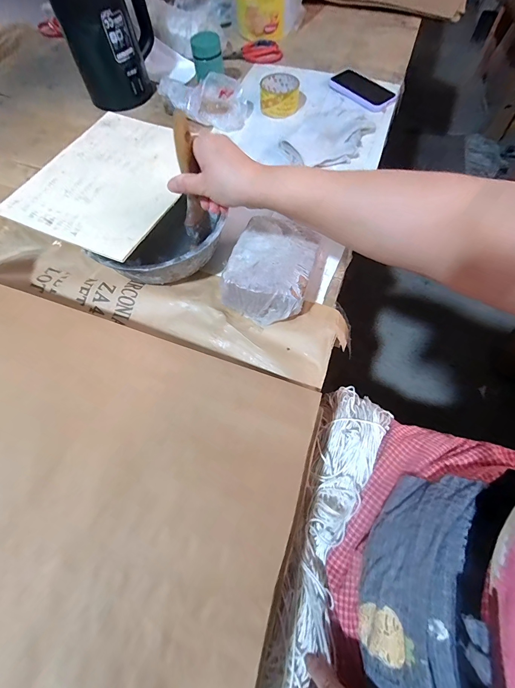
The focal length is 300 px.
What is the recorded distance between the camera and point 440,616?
25.0cm

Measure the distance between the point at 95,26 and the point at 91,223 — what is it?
49.1cm

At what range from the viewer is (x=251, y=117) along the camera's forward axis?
687 millimetres

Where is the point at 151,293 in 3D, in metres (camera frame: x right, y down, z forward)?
(-0.161, -0.077, 0.457)

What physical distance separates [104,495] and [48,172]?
49.7 centimetres

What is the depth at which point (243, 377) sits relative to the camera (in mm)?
362

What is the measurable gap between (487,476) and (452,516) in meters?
0.08

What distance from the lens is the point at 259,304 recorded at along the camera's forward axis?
1.339ft

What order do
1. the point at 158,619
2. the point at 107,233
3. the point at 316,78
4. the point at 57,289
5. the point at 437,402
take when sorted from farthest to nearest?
the point at 437,402
the point at 316,78
the point at 57,289
the point at 107,233
the point at 158,619

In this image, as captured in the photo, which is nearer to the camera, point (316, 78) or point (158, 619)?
point (158, 619)

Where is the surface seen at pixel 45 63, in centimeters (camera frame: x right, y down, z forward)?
(-58.4, -77.2, 82.9)

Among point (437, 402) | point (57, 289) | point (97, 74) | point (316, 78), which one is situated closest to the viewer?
point (57, 289)

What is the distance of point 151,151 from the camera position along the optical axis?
497 mm

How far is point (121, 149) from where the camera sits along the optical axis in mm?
506

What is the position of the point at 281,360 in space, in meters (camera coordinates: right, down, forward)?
(0.032, 0.022, 0.411)

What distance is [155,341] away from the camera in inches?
14.40

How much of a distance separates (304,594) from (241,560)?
161 mm

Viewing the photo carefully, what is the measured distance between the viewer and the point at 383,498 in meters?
0.39

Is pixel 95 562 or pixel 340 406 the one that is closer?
pixel 95 562

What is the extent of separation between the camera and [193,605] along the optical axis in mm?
270

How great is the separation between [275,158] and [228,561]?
0.68 meters

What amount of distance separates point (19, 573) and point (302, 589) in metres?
0.31
